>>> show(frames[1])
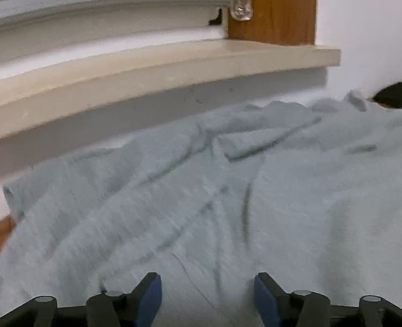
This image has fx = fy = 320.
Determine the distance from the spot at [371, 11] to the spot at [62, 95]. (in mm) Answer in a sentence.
I get 602 millimetres.

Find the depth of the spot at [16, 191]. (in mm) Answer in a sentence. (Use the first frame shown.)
It's roughly 227 millimetres from the lens.

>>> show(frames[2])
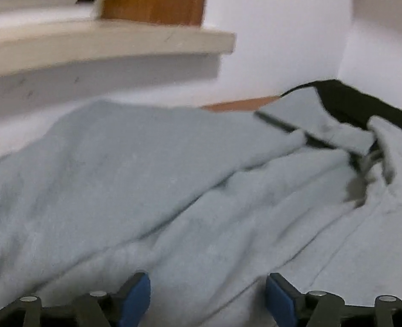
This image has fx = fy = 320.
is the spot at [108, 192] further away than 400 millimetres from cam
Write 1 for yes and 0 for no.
0

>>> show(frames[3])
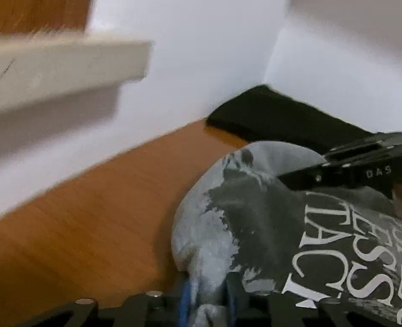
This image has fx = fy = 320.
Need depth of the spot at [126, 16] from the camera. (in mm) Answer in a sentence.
It's about 216 millimetres away.

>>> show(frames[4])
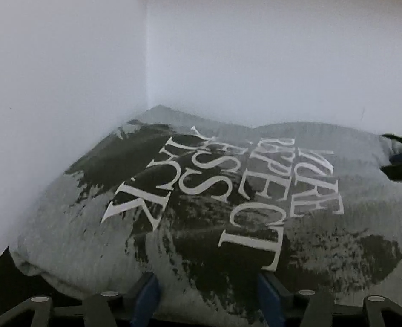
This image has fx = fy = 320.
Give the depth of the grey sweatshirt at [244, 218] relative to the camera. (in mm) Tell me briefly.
About 184 millimetres from the camera.

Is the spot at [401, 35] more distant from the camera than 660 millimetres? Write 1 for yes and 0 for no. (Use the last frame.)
0

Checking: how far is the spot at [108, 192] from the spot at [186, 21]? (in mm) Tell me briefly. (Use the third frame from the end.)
Best guess: 227 millimetres.

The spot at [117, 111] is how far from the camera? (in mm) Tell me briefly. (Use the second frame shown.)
Roughly 307 millimetres from the viewpoint.

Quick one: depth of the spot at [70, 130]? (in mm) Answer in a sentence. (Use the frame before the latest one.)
The depth is 204 millimetres.

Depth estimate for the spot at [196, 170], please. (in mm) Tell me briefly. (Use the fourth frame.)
About 222 millimetres.

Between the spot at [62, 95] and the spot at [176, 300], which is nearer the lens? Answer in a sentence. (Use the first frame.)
The spot at [176, 300] sits closer.

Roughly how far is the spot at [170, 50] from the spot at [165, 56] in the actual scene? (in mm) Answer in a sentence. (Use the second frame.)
That's roughly 51 millimetres.

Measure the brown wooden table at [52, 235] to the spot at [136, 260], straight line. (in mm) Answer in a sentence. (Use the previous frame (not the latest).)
It comes to 55 millimetres.

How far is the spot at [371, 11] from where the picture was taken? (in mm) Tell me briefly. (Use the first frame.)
537 millimetres.

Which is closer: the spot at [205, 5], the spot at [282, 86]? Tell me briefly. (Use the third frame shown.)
The spot at [205, 5], I think.

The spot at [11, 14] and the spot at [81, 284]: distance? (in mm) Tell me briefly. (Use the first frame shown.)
Just about 267 millimetres.

